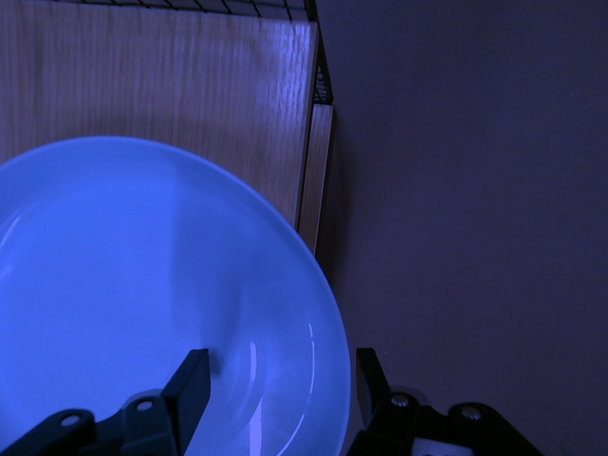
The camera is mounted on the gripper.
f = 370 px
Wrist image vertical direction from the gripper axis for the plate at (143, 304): up
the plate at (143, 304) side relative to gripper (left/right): left
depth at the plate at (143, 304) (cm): 14.8
